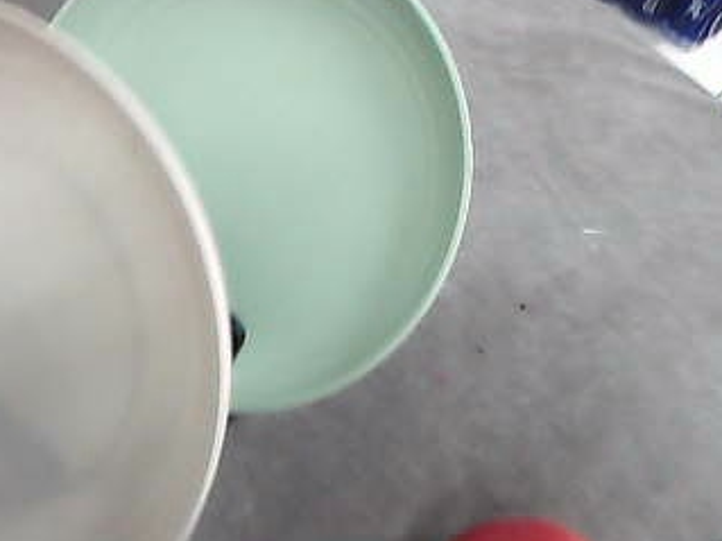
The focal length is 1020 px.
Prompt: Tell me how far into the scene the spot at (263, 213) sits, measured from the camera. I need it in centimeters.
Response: 45.5

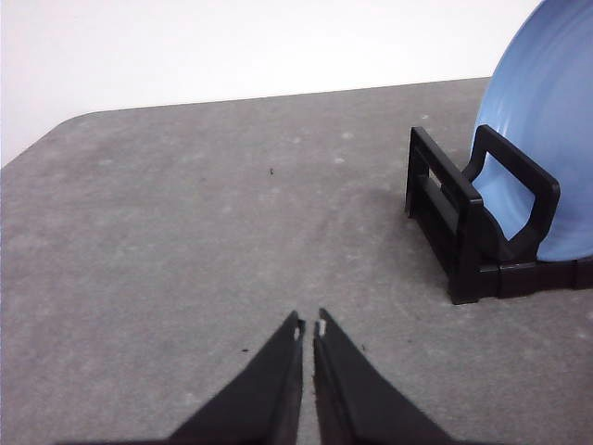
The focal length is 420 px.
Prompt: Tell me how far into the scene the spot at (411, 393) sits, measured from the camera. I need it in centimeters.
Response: 23.1

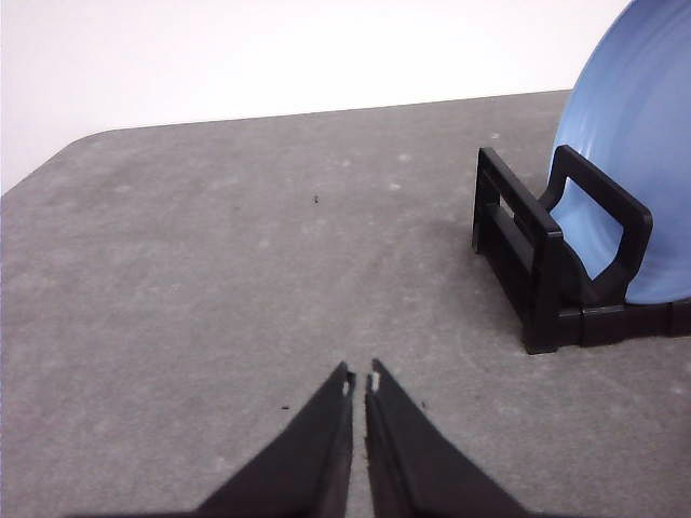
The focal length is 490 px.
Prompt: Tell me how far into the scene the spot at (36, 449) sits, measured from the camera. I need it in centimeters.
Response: 25.6

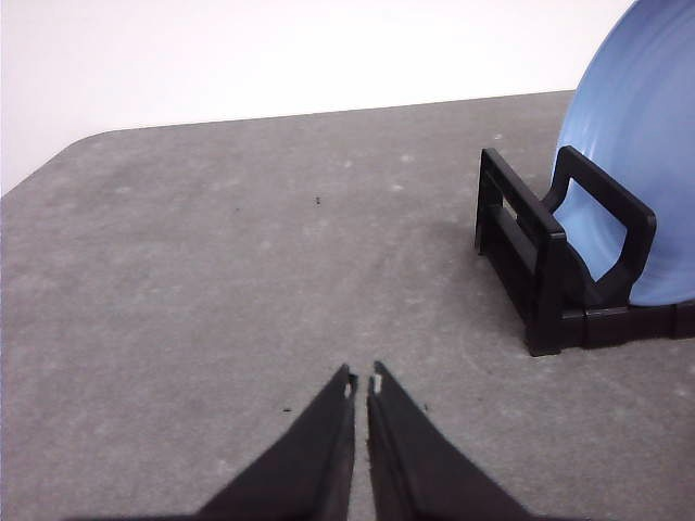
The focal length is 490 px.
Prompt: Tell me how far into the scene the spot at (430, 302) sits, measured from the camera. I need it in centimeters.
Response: 33.1

